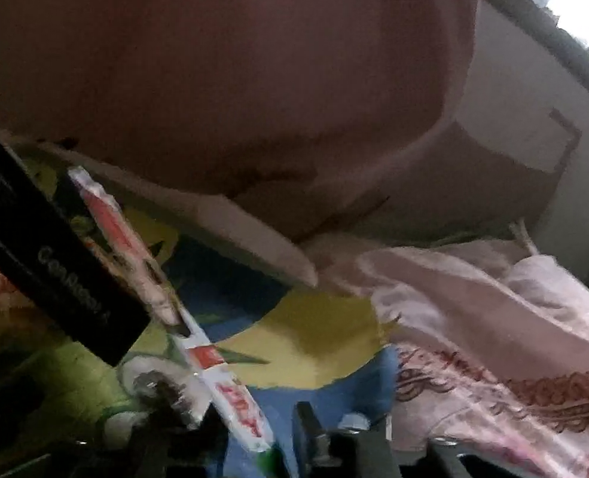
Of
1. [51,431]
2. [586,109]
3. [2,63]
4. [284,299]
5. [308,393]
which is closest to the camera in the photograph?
[51,431]

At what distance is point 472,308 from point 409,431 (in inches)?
6.53

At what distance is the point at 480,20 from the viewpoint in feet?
2.246

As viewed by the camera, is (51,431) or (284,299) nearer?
(51,431)

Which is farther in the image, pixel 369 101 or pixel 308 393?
pixel 369 101

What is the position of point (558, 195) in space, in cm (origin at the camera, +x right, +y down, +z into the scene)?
(53.0, -10.5, 78.7)

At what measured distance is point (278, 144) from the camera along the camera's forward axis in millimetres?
592

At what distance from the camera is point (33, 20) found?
0.509 meters

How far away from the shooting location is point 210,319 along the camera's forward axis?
30.3 cm

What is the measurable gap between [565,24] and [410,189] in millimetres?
560

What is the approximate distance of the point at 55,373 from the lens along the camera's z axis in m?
0.188

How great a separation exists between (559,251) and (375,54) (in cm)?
58.7

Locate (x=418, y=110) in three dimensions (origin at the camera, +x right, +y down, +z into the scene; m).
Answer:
(0.146, -0.154, 0.498)

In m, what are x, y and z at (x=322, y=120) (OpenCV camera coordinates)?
(0.037, -0.154, 0.569)

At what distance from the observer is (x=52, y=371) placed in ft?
0.615

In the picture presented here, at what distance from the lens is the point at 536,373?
0.344 meters

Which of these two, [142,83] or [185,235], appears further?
[142,83]

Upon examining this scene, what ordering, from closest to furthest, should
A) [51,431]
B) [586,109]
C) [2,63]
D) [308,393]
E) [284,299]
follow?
1. [51,431]
2. [308,393]
3. [284,299]
4. [2,63]
5. [586,109]

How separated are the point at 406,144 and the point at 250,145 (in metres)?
0.216

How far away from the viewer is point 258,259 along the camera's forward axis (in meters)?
0.350

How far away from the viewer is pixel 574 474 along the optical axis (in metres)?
0.252

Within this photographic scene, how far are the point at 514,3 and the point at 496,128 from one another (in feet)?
0.838

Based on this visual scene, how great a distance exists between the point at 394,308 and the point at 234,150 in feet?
1.109
